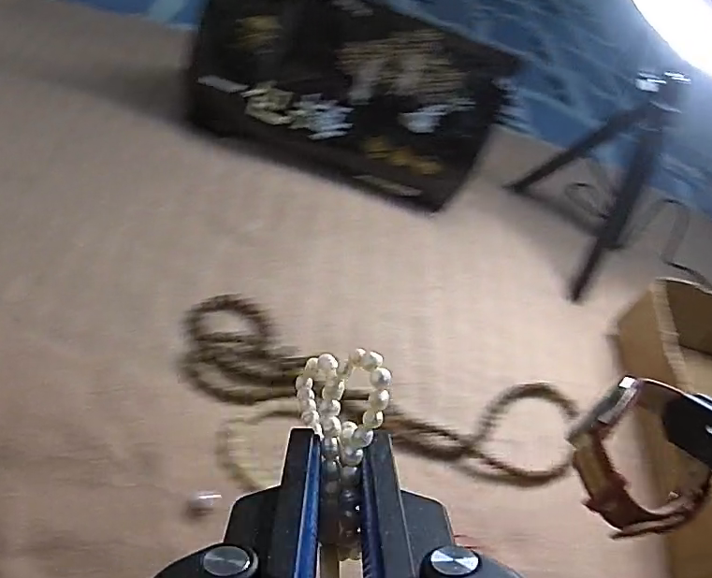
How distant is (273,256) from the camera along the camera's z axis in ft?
1.227

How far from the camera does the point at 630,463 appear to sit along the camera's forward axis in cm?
35.9

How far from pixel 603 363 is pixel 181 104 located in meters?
0.398

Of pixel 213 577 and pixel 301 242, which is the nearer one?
pixel 213 577

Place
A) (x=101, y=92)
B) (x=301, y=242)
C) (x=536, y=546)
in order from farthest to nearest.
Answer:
(x=101, y=92)
(x=301, y=242)
(x=536, y=546)

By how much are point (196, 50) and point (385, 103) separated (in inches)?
5.80

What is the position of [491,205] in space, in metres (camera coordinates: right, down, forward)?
(0.121, -0.075, 0.504)

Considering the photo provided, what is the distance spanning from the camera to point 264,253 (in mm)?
373

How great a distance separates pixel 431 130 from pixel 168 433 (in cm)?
28.2

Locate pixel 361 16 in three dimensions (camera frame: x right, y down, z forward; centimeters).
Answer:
(0.5, -19.0, 37.0)

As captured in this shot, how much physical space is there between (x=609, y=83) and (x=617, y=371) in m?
0.758

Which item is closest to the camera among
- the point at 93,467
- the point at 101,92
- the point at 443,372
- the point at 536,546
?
the point at 93,467

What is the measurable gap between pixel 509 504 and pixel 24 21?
0.576m

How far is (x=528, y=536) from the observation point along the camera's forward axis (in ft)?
0.982

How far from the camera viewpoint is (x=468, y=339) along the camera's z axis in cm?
38.5

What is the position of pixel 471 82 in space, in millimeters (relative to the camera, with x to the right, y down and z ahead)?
(84, -150, 395)

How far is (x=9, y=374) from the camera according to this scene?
0.257 m

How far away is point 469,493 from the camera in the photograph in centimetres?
30.7

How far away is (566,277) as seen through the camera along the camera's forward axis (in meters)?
0.474

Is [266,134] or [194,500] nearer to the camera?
[194,500]

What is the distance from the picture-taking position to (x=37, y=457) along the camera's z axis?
0.237 meters

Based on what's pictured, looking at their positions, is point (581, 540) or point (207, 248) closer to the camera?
point (581, 540)

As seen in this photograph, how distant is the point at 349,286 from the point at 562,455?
17.9 centimetres
